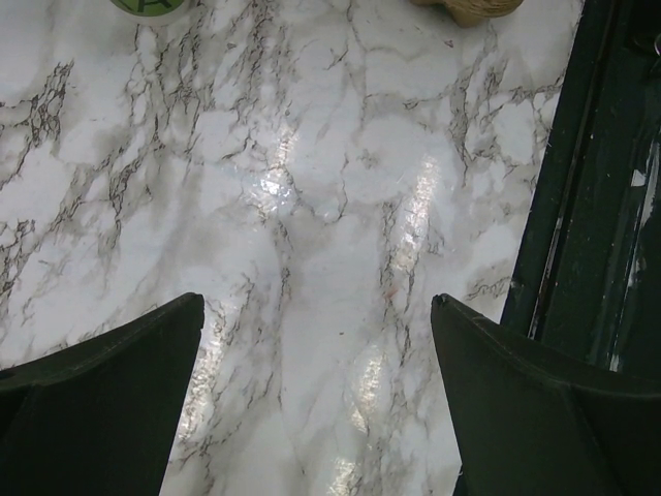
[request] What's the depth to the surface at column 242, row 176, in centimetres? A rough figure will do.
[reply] 31 centimeters
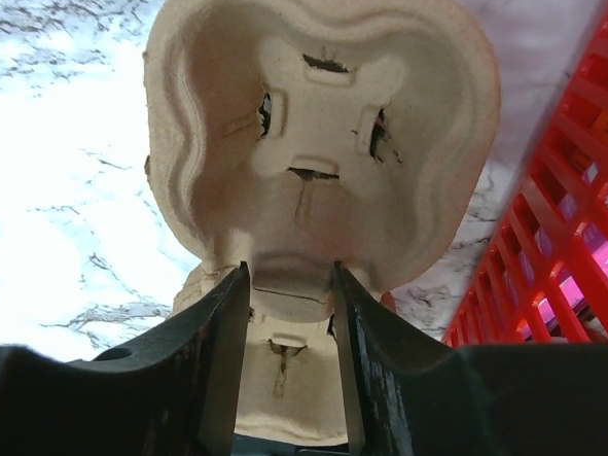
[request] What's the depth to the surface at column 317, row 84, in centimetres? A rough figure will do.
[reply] 16 centimeters
